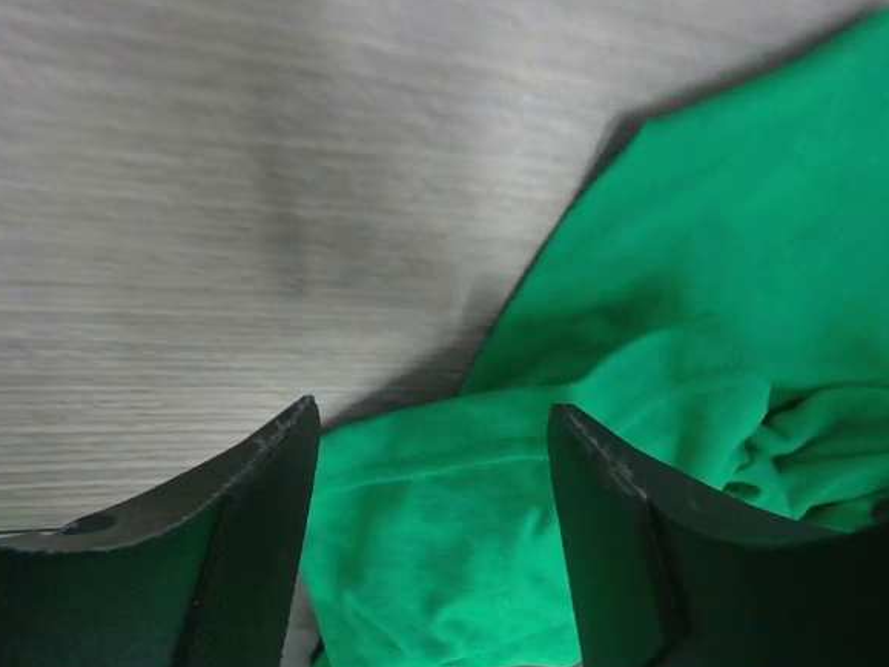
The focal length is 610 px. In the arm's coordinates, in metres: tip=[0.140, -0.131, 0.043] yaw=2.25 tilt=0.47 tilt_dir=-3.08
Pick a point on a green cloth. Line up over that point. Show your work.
Green cloth: pixel (731, 300)
Where the gripper would land: (405, 348)
Error right in the picture ≈ 0.109 m
Error up in the picture ≈ 0.005 m
Picture right, in the arm's axes = (cos(yaw), sin(yaw)) = (cos(2.25), sin(2.25)) = (-0.628, 0.778)
Picture up, in the arm's axes = (-sin(yaw), cos(yaw)) = (-0.778, -0.628)
Move = error right · picture right + error up · picture up = 0.109 · (-0.628, 0.778) + 0.005 · (-0.778, -0.628) = (-0.072, 0.082) m
Target = tip + move = (0.140, -0.131) + (-0.072, 0.082) = (0.068, -0.049) m
Distance to move = √((-0.072)² + 0.082²) = 0.109 m
Already lined up (within 0.02 m)? 0.109 ≥ 0.02, so no
